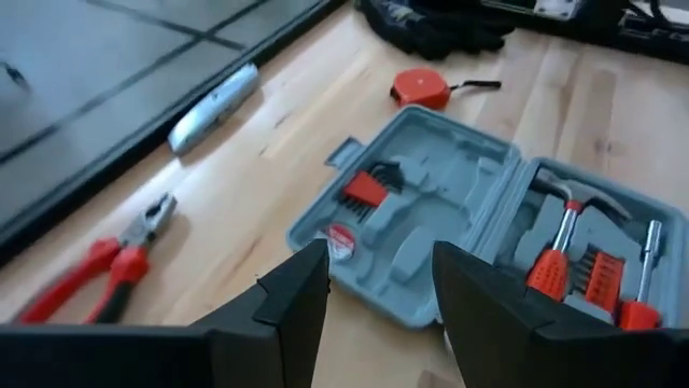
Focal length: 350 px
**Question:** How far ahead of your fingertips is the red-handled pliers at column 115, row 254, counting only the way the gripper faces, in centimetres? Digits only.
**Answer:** 14.1

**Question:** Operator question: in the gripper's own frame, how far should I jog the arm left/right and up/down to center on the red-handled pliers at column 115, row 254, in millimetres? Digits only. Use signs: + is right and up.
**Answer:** (-191, -79)

